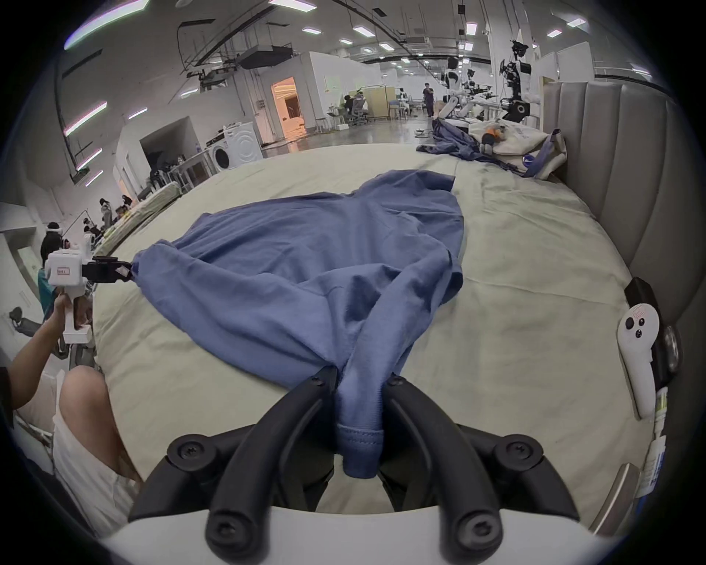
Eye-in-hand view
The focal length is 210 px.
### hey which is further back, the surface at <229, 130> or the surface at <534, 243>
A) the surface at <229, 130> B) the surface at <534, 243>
A

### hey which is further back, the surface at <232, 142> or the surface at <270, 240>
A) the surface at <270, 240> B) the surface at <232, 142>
B

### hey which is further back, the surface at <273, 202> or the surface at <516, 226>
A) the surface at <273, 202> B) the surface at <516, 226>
A

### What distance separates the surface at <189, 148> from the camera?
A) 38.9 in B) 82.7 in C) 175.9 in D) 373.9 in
C

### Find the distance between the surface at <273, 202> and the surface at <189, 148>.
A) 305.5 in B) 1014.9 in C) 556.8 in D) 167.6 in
A

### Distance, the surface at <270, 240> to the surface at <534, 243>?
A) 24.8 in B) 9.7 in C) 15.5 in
C

